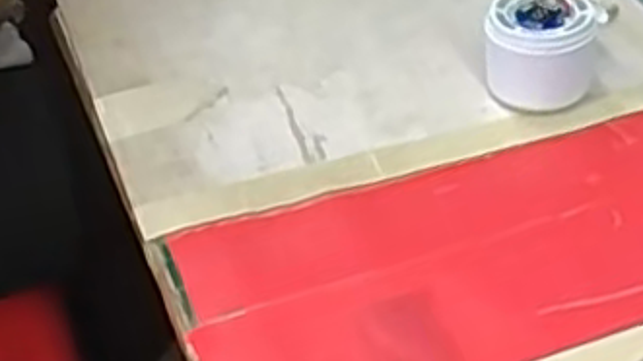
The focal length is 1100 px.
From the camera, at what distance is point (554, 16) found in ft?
1.97

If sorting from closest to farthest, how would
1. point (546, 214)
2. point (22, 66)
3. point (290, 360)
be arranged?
point (290, 360) < point (546, 214) < point (22, 66)

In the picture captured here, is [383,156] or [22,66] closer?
[383,156]

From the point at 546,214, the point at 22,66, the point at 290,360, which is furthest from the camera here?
the point at 22,66

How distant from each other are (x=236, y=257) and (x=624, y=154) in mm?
213

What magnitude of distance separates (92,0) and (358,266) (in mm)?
318

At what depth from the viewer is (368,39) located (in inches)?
26.53

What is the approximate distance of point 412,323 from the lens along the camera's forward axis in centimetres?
50.3

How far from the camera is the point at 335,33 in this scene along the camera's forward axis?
2.220 feet

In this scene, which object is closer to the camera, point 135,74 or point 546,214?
point 546,214

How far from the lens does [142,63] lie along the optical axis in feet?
2.20

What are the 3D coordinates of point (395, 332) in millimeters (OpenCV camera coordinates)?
(33, 69, 498)

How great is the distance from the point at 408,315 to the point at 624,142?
0.555ft

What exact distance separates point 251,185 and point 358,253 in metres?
0.08

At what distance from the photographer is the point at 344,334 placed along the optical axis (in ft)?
1.63

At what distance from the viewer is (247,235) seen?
1.823ft

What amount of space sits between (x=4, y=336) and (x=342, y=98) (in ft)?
1.59

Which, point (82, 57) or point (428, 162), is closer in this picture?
point (428, 162)

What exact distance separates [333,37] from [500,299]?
22.8cm

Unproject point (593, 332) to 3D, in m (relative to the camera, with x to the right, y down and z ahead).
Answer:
(0.121, 0.068, 0.496)

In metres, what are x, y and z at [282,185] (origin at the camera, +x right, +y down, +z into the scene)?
(-0.021, 0.003, 0.582)

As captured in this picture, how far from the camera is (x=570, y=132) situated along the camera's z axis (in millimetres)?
600

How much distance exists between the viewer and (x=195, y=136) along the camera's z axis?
612mm
